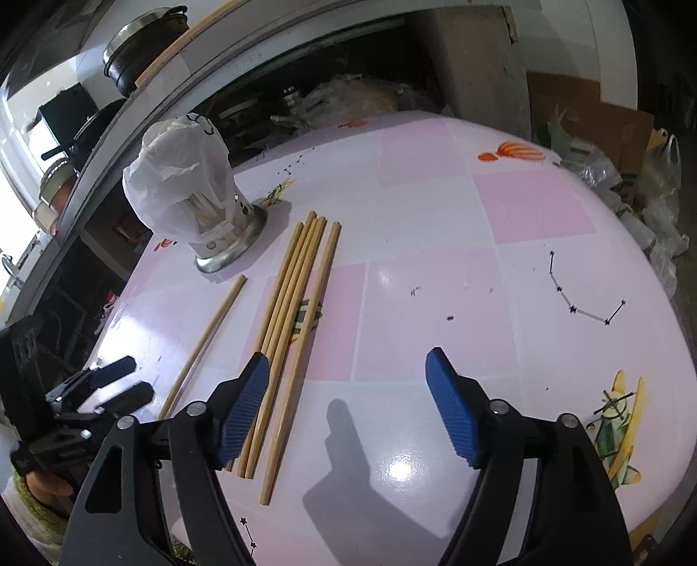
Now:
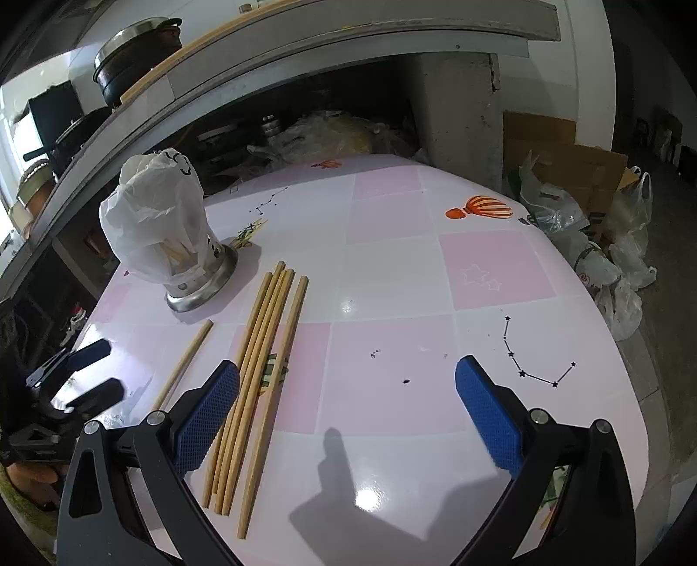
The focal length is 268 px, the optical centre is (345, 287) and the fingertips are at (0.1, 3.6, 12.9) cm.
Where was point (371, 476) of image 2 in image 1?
[410, 428]
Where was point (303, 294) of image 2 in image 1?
[336, 239]
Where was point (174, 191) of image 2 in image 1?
[198, 147]
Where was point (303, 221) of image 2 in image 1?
[333, 175]
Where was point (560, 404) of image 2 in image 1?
[614, 343]
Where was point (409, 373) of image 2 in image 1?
[453, 309]
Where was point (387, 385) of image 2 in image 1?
[429, 323]
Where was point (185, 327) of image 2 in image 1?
[216, 286]
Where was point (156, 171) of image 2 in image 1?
[178, 130]
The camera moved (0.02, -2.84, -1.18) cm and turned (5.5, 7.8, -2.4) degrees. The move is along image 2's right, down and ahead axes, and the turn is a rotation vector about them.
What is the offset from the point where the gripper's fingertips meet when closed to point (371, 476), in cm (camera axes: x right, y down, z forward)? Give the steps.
In image 1: (410, 428)
Lens distortion: too large to triangulate
Estimated depth: about 13.4 cm
Right of the camera: about 1.6 cm
Down from the camera: about 11.6 cm
From the fingertips = (right, down, depth) - fingertips = (1.6, 11.6, 13.4) - (0.1, 3.6, 12.9) = (1.5, 8.0, 0.5) cm
Between the fingers? no
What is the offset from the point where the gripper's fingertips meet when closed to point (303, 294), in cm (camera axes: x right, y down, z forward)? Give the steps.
In image 1: (336, 239)
Lens distortion: small
With the camera's turn undone = (336, 239) rotated by (-5.5, -7.8, 2.4) degrees = (301, 264)
Parallax in y = 264 - 294 = -30 px
Pixels from centre = 264 - 287 = -23 px
Depth = (focal length * move down - pixels from centre * move ahead) / parallax = (268 * (-2.84) - (-23) * (-1.18)) / (-30) = (-761.12 - 27.14) / (-30) = -788.26 / (-30) = 26.3 cm
Right of the camera = (x - centre x) * depth / focal length = (303 - 345) * 26.3 / 268 = -4.1 cm
Down from the camera = (y - centre y) * depth / focal length = (294 - 287) * 26.3 / 268 = 0.7 cm
From the fingertips = (right, down, depth) - fingertips = (-4.1, 0.7, 26.3) - (0.1, 3.6, 12.9) = (-4.2, -2.9, 13.4) cm
Between the fingers? no
